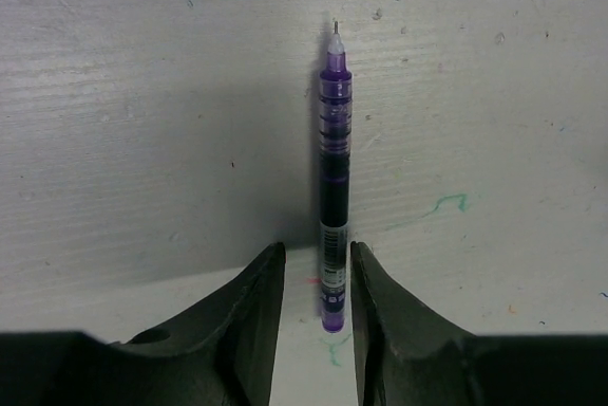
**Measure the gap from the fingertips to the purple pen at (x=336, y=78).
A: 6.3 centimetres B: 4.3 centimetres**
A

